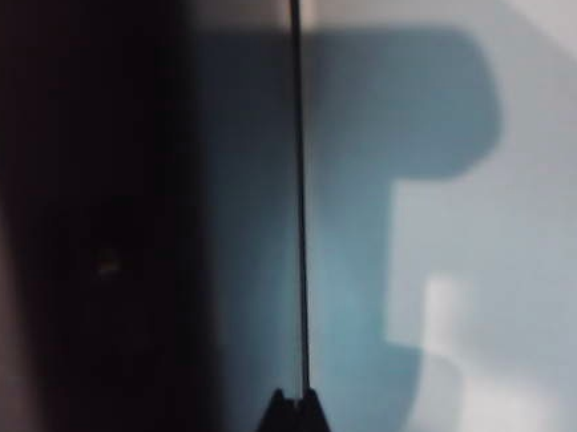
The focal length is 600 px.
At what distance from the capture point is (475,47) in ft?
0.321

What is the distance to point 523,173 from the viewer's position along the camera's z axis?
0.339 feet

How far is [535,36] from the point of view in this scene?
9.3 cm

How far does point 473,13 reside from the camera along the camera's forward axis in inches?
3.76

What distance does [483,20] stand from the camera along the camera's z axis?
9.5cm

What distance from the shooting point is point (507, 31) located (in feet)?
0.310

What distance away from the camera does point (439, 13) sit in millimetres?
98
